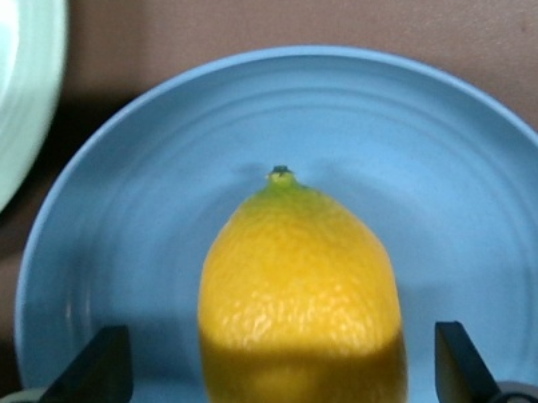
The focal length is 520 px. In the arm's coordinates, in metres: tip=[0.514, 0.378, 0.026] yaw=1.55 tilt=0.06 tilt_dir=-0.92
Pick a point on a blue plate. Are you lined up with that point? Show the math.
Blue plate: at (489, 220)
Going straight down, the gripper lands at: (284, 330)
Gap right in the picture ≈ 0.068 m
Gap up in the picture ≈ 0.029 m
Picture right, in the arm's axes = (cos(yaw), sin(yaw)) = (cos(1.55), sin(1.55)) = (0.021, 1.000)
Picture up, in the arm's axes = (-sin(yaw), cos(yaw)) = (-1.000, 0.021)
Move = gap right × picture right + gap up × picture up = 0.068 × (0.021, 1.000) + 0.029 × (-1.000, 0.021) = (-0.028, 0.069) m
Target = tip + move = (0.514, 0.378) + (-0.028, 0.069) = (0.486, 0.447) m
Distance to move = √((-0.028)² + 0.069²) = 0.074 m
Lined up (within 0.02 m)? 0.074 ≥ 0.02, so no
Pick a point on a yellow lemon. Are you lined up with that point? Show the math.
Yellow lemon: at (299, 320)
Going straight down, the gripper lands at: (284, 330)
Gap right in the picture ≈ 0.008 m
Gap up in the picture ≈ 0.020 m
Picture right, in the arm's axes = (cos(yaw), sin(yaw)) = (cos(1.55), sin(1.55)) = (0.021, 1.000)
Picture up, in the arm's axes = (-sin(yaw), cos(yaw)) = (-1.000, 0.021)
Move = gap right × picture right + gap up × picture up = 0.008 × (0.021, 1.000) + 0.020 × (-1.000, 0.021) = (-0.020, 0.008) m
Target = tip + move = (0.514, 0.378) + (-0.020, 0.008) = (0.494, 0.386) m
Distance to move = √((-0.020)² + 0.008²) = 0.022 m
Lined up (within 0.02 m)? 0.022 ≥ 0.02, so no
